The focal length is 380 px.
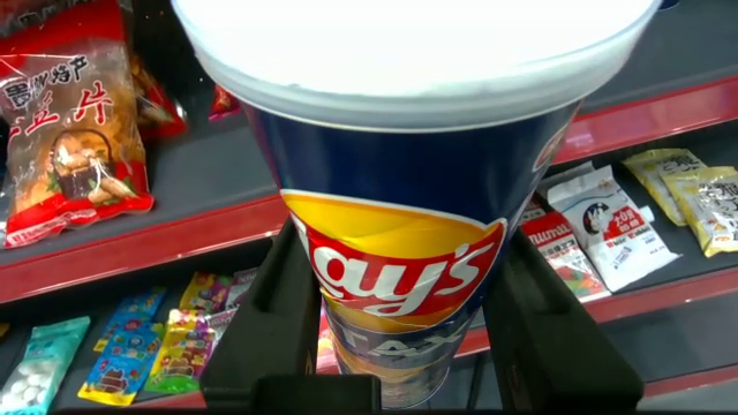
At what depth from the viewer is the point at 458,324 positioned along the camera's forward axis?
0.095 m

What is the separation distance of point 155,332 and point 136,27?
1.844 ft

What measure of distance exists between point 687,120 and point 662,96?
3.5 centimetres

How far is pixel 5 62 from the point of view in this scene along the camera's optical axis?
41.6 centimetres

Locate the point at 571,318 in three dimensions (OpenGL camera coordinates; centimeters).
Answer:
(4.0, -2.0, -7.5)

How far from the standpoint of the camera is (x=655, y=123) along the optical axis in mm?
339

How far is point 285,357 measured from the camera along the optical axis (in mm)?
69

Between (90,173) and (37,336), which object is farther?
(37,336)

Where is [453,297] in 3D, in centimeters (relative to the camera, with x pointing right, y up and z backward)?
(1.8, -1.7, -8.0)

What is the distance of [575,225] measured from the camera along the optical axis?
0.685 metres

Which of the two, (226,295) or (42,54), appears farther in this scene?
(226,295)

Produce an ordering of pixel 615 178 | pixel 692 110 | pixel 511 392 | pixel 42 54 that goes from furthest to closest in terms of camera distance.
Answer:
pixel 615 178 → pixel 42 54 → pixel 692 110 → pixel 511 392

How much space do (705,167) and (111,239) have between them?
0.990 meters

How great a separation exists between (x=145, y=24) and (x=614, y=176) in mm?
876

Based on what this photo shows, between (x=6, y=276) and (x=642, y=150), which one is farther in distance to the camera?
(x=642, y=150)

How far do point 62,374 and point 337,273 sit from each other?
93.3 centimetres

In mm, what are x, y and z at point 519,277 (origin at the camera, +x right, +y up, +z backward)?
(34, -14, -86)

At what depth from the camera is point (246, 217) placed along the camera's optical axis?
1.187ft

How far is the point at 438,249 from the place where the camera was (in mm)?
66

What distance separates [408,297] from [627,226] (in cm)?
74.6

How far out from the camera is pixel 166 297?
2.662ft

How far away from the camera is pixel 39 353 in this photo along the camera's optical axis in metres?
0.754

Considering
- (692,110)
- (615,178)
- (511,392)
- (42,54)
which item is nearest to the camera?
(511,392)
